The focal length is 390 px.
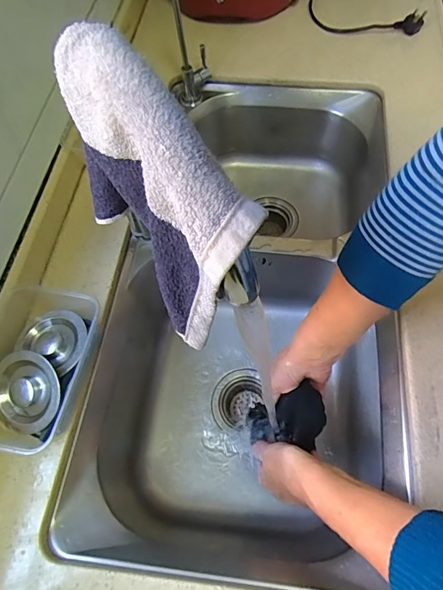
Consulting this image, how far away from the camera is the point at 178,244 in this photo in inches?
9.55

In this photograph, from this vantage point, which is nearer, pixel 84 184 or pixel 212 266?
pixel 212 266

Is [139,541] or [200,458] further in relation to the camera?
[200,458]

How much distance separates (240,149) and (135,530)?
0.673m

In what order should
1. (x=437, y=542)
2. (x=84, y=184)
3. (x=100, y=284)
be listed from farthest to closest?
(x=84, y=184), (x=100, y=284), (x=437, y=542)

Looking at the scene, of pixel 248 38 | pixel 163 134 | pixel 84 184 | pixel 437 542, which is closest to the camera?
pixel 163 134

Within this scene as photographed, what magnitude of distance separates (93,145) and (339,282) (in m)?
0.259

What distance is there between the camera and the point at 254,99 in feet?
2.315

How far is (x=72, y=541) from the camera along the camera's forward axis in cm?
41.0

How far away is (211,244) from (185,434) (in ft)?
1.615

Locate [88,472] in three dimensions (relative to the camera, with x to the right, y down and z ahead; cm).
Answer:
(-15.1, 20.2, 46.1)

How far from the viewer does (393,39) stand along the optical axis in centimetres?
72.9

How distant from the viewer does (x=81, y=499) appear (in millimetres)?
441

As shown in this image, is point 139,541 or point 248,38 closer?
point 139,541

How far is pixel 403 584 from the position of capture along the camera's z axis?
0.882 ft

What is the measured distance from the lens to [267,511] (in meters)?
0.565

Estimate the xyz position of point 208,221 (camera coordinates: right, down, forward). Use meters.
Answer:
(-0.007, -0.038, 0.201)

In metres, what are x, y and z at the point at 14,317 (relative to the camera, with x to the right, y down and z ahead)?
(-0.234, 0.024, 0.457)

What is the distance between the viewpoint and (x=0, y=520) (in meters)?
0.412

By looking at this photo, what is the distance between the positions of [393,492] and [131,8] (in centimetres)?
88.8

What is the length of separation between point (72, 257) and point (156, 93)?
387 millimetres

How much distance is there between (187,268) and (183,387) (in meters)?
0.436

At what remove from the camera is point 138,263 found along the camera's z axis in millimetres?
561
